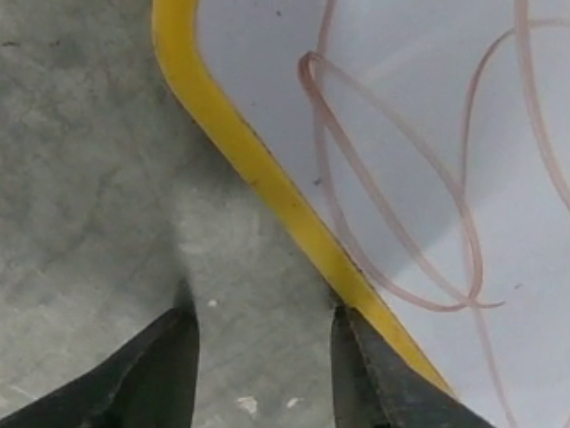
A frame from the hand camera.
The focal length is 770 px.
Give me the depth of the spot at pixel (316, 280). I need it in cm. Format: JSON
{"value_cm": 14.9}
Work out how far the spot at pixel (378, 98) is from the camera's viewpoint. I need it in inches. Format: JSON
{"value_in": 4.9}
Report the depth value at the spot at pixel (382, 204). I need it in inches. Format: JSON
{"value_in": 5.4}
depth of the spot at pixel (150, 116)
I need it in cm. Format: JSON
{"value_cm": 12.1}
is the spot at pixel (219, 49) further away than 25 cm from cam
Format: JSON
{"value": false}
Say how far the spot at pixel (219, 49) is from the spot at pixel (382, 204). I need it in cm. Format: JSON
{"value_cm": 4.2}
